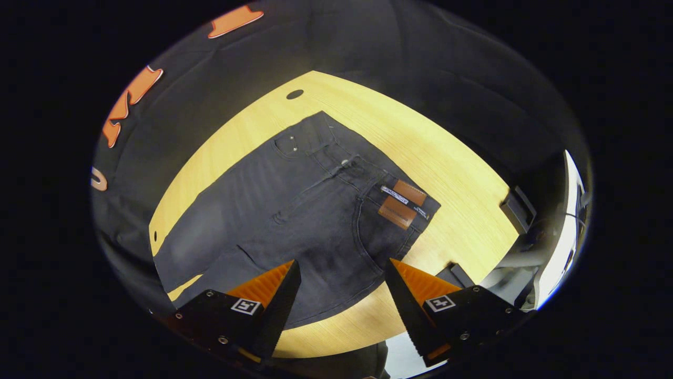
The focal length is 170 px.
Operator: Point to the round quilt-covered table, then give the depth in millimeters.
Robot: Not visible
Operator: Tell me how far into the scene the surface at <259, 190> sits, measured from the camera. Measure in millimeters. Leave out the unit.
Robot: 273
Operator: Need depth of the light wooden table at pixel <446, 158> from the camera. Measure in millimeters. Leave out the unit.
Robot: 236
